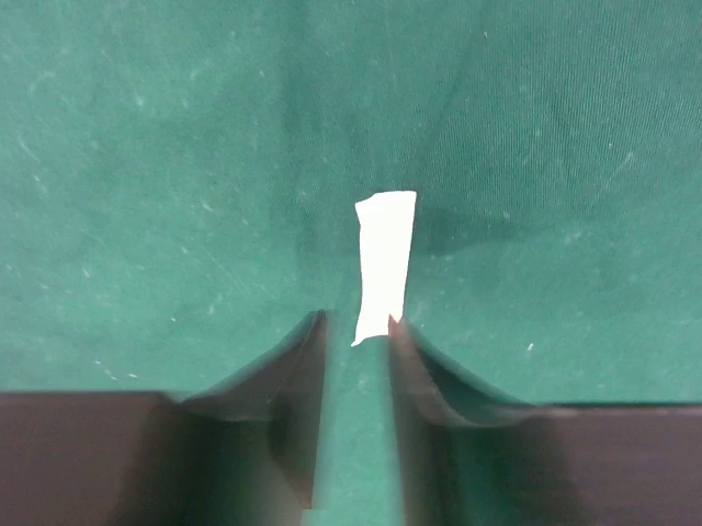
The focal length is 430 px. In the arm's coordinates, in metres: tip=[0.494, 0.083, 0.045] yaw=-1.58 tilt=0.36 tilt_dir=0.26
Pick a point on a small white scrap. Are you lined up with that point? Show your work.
Small white scrap: pixel (386, 214)
Where the gripper would land: (364, 275)
Gap right in the picture ≈ 0.009 m
Gap up in the picture ≈ 0.028 m
Picture right, in the arm's axes = (cos(yaw), sin(yaw)) = (cos(-1.58), sin(-1.58)) = (-0.009, -1.000)
Picture up, in the arm's axes = (-sin(yaw), cos(yaw)) = (1.000, -0.009)
Move = gap right · picture right + gap up · picture up = 0.009 · (-0.009, -1.000) + 0.028 · (1.000, -0.009) = (0.028, -0.009) m
Target = tip + move = (0.494, 0.083) + (0.028, -0.009) = (0.522, 0.074) m
Length of the move = √(0.028² + (-0.009)²) = 0.029 m
Lined up (within 0.02 m)? 0.029 ≥ 0.02, so no
